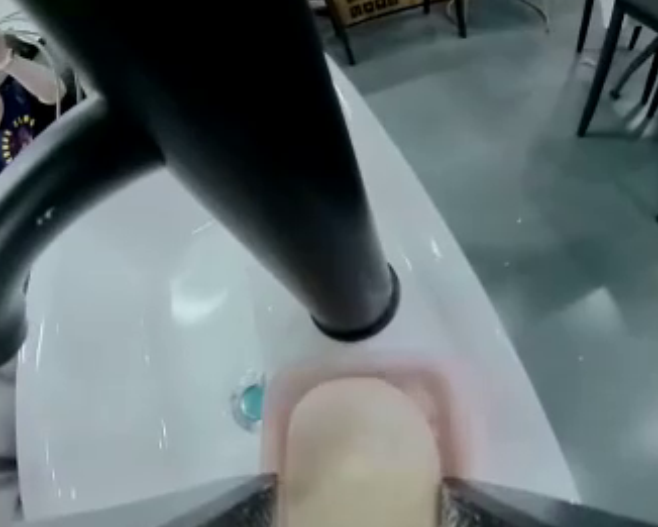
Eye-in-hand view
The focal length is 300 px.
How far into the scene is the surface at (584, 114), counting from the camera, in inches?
~25.3 inches
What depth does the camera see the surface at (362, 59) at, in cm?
~112.8 centimetres
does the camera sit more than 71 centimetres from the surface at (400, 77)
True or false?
true
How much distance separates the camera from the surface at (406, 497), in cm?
~7.9 centimetres
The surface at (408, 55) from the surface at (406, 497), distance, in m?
~1.343 metres
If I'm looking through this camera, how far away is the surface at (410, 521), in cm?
~7.5 centimetres
